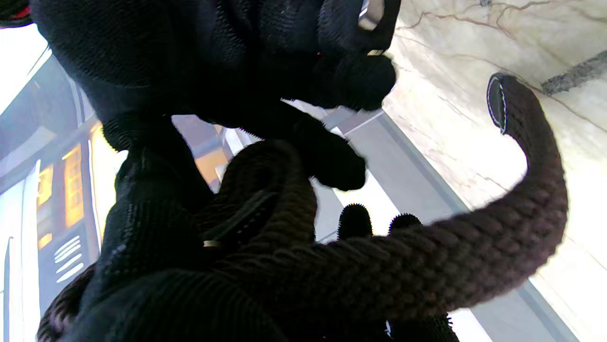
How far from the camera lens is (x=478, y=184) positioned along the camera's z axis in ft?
0.961

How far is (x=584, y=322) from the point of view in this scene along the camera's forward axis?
26.3cm

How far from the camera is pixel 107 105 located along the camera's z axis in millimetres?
102

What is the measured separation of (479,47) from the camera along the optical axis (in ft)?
0.507

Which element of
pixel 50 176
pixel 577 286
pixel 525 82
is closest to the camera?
pixel 525 82

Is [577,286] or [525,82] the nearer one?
[525,82]

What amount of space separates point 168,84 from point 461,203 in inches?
16.67

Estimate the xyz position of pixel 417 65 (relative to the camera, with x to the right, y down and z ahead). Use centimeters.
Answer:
(11.3, -10.8, 24.3)

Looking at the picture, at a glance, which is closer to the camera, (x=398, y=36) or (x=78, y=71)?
(x=78, y=71)

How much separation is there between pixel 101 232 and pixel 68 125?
0.403 metres

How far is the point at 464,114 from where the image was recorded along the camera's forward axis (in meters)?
0.223

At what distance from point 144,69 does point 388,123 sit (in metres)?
0.430

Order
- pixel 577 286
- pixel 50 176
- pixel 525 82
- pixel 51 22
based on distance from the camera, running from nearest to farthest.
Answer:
pixel 51 22 → pixel 525 82 → pixel 577 286 → pixel 50 176

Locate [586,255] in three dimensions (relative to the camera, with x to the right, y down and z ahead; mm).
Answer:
(217, 57, 190)

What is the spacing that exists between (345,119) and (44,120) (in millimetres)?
935

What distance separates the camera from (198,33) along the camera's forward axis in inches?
4.26

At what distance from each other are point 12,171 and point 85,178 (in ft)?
1.147

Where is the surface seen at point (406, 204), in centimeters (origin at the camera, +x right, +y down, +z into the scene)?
(17.6, 3.9, 41.4)

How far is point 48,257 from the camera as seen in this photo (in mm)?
598

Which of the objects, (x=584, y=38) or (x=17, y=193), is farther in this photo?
(x=17, y=193)

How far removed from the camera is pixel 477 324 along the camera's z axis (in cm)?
34.4

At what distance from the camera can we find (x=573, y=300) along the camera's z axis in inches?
10.01

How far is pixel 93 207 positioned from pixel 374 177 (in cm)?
63.3
